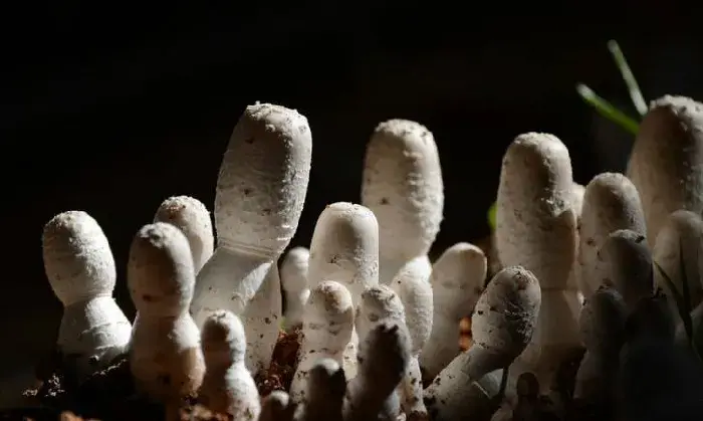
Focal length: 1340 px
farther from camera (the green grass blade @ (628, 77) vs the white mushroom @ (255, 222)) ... green grass blade
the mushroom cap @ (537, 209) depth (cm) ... 34.5
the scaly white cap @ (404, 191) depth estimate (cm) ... 35.5
